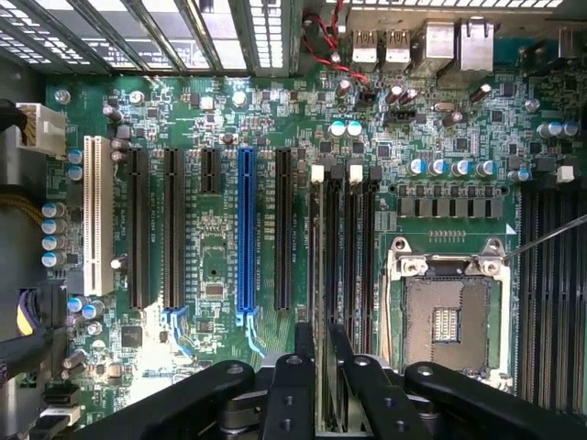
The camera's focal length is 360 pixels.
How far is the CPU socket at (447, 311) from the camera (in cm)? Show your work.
Physical span ≈ 6.5 cm
Opposite edges: (401, 311), (510, 312)
Span in pixels = √((510 - 401)² + (312 - 311)²) = 109 px
Distance = focal length × physical span / span in pixels = 360 × 6.5 / 109 = 21.5 cm
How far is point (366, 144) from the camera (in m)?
0.208
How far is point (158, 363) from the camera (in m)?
0.207
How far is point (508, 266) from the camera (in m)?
0.210
